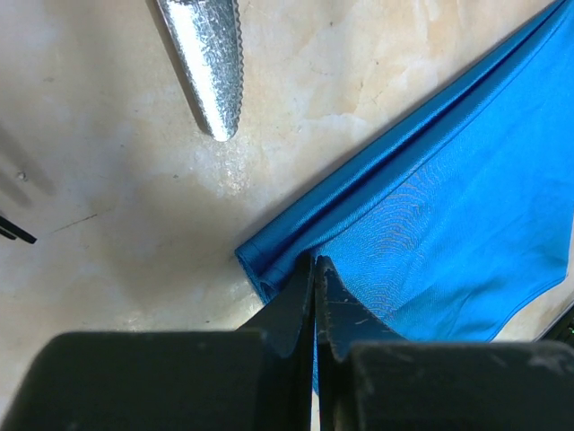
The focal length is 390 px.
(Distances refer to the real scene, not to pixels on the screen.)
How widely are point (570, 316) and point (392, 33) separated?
1.756 ft

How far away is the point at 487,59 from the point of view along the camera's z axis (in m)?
0.164

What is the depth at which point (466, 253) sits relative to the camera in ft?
0.744

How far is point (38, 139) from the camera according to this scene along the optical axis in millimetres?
87

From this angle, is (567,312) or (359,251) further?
(567,312)

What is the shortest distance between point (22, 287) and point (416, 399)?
0.101 meters

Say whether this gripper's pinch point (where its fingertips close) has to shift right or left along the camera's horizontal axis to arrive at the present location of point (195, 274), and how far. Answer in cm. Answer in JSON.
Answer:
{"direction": "left", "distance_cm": 4.0}

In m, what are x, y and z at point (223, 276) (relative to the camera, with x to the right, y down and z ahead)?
(-0.021, 0.020, 0.132)

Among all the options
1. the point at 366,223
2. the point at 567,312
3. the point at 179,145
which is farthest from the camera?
the point at 567,312

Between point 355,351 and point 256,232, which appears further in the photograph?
point 256,232

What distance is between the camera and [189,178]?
111 mm

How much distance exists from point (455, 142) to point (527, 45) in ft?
0.200

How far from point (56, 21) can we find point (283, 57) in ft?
0.181

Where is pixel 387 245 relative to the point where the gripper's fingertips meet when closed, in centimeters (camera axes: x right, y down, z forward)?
(3.5, -0.6, 2.5)

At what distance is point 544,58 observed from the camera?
18.7 cm

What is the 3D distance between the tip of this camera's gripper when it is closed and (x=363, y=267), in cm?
3.1

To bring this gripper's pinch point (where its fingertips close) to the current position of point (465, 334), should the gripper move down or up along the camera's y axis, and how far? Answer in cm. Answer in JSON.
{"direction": "down", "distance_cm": 6.9}

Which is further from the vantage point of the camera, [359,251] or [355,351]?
[359,251]

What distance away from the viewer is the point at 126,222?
0.347 ft

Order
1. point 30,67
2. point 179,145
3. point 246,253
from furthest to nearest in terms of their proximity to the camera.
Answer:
point 246,253
point 179,145
point 30,67

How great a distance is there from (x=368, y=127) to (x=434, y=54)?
4.0 centimetres

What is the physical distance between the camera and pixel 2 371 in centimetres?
10.4

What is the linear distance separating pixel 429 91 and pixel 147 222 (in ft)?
0.385

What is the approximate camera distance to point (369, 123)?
141mm

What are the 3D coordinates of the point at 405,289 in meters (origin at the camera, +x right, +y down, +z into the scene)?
(0.063, 0.039, 0.201)

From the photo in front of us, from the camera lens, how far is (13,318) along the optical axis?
100 mm

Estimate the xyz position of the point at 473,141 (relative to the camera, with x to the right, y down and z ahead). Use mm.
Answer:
(89, -35, 179)
